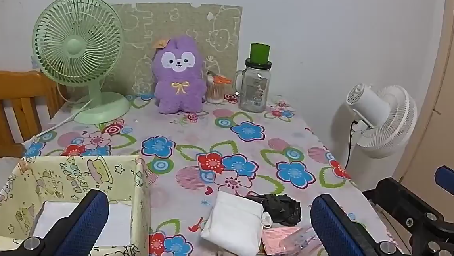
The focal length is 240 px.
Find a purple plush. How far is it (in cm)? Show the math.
Location: (179, 78)
Endpoints: (154, 76), (203, 73)
Size in pixels = sqrt((203 - 154)**2 + (76 - 73)**2) = 49 px
Actual size ~ 13.6 cm
Distance = focal length * actual size / size in pixels = 240 * 13.6 / 49 = 66.6 cm
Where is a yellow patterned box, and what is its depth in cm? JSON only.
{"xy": [66, 173], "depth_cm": 30.9}
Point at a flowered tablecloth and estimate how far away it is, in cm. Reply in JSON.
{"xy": [245, 130], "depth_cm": 59.4}
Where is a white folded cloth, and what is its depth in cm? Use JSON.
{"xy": [234, 224], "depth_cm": 27.1}
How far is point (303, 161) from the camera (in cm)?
49.2
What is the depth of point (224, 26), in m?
0.70
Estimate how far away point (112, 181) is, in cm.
32.7
